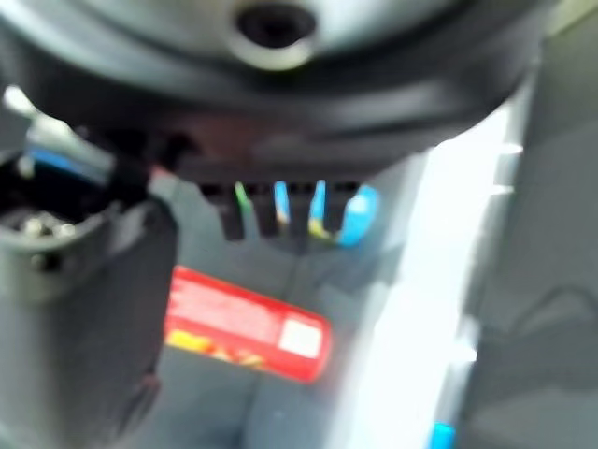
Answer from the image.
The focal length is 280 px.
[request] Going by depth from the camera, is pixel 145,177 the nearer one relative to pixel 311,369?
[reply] yes
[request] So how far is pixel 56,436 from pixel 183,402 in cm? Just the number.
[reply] 34.5
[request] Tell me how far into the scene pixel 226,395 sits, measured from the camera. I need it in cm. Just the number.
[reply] 38.7
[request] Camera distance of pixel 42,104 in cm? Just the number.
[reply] 5.0
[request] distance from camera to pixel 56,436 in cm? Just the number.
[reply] 8.4
